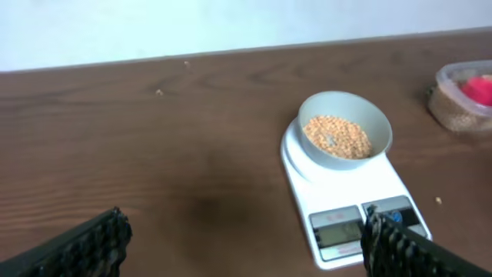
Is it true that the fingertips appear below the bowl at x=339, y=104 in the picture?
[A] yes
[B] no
[A] yes
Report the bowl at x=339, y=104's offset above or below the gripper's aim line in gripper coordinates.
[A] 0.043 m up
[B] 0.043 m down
[B] 0.043 m down
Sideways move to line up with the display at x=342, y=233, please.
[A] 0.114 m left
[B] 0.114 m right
[B] 0.114 m right
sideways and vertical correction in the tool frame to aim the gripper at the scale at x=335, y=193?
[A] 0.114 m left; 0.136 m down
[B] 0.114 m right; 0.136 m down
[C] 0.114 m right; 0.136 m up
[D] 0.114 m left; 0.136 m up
[B] 0.114 m right; 0.136 m down
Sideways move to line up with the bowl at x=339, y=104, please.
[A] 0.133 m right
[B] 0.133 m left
[A] 0.133 m right
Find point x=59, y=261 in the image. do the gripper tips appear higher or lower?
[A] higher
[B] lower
[A] higher
